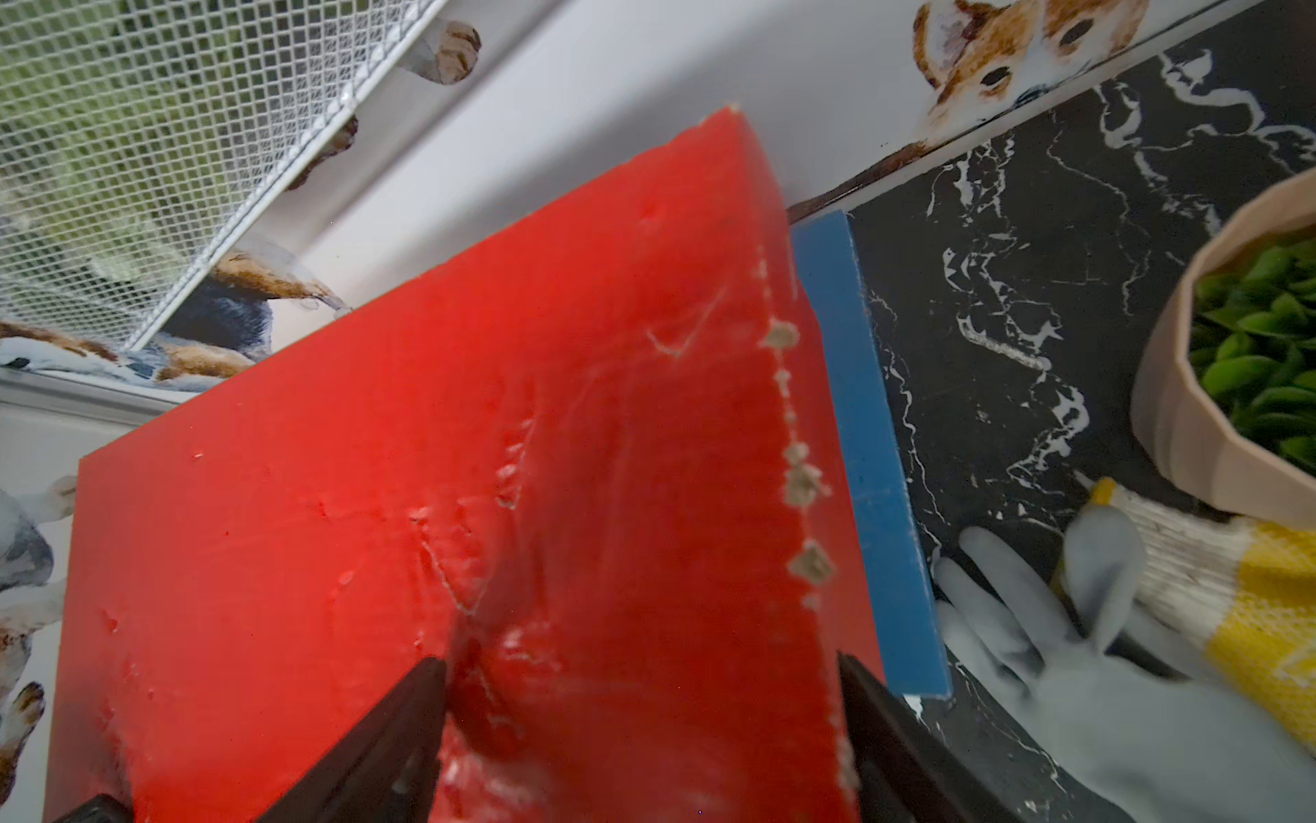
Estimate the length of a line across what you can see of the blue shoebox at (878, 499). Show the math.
Physical size ≈ 24.6 cm
Edges: (818, 217), (921, 695)
Apparent size = √((921 − 818)² + (695 − 217)²) = 489 px
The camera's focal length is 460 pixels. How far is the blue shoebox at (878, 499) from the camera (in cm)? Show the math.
Depth = focal length × physical size / apparent size = 460 × 24.6 / 489 = 23.1 cm
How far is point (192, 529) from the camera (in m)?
0.15
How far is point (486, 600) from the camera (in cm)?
9.2
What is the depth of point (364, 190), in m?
0.39
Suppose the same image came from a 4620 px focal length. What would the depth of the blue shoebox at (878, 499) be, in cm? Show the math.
Depth = focal length × physical size / apparent size = 4620 × 24.6 / 489 = 232.4 cm
